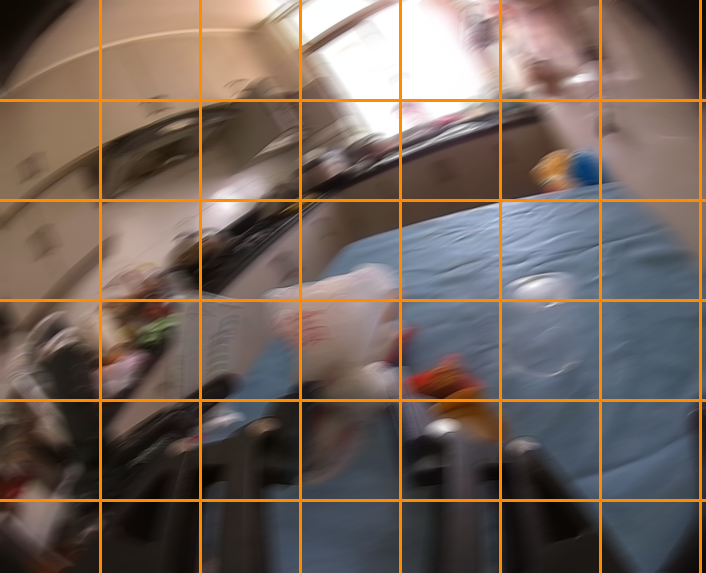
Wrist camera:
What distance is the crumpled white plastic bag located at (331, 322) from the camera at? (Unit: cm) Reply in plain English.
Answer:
10.2cm.
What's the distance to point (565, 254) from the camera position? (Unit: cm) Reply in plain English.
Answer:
I'd estimate 27.2cm.
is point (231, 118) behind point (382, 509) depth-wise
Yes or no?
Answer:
yes
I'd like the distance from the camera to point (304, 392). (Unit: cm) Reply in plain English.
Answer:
Depth: 9.6cm.
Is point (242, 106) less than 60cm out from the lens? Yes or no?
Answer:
no
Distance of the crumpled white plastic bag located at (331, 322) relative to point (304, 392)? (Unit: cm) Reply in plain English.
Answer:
About 2.9cm, straight-line.
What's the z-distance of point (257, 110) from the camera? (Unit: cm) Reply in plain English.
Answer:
128.4cm from the camera.
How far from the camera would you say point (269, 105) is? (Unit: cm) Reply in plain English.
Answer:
Its depth is about 123.5cm.
